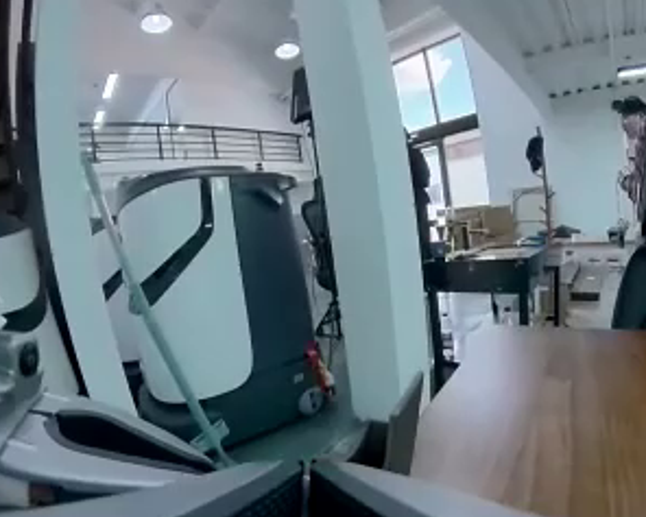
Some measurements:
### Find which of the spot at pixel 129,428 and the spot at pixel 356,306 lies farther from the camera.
the spot at pixel 356,306

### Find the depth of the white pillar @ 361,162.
~103.4 centimeters

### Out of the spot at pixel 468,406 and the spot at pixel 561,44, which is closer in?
the spot at pixel 468,406

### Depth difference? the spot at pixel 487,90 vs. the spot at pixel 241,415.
~420.8 centimeters

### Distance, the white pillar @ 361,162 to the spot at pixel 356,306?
~47.8 centimeters

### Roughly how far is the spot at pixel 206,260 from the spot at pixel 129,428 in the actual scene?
~97.9 centimeters

